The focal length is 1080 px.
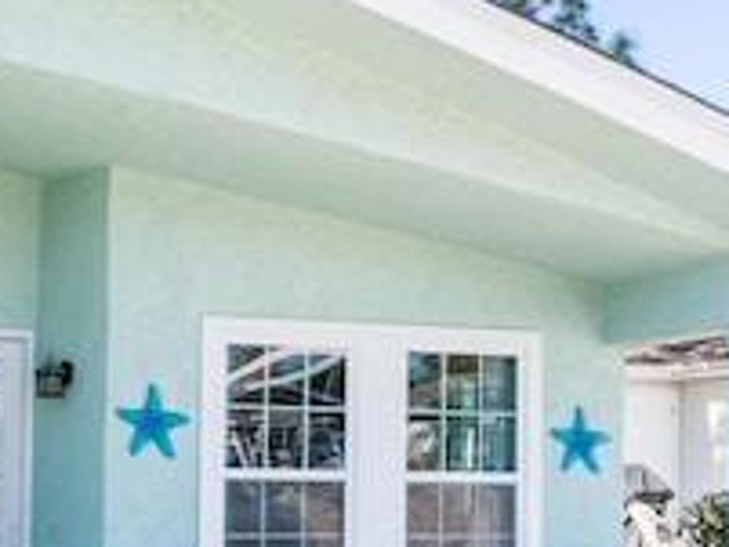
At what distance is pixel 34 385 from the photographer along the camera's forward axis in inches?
280

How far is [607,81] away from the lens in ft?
18.9

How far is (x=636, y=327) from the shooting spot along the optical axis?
24.5 ft

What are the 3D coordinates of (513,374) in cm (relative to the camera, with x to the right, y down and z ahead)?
(96, 71, 756)

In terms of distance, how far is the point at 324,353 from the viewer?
7.04 meters

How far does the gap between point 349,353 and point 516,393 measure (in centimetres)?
124

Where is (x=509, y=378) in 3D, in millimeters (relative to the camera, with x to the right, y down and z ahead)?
(939, 738, 7559)

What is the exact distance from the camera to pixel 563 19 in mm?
16033

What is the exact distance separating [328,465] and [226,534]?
2.65 ft

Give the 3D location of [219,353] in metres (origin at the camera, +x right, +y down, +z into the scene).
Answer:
(-0.92, 0.51, 6.73)

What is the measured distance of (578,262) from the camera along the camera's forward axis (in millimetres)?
7377

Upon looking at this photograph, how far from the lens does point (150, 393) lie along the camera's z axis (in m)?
6.45

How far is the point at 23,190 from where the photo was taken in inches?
285

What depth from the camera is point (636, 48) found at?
632 inches

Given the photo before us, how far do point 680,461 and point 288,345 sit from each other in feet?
42.3
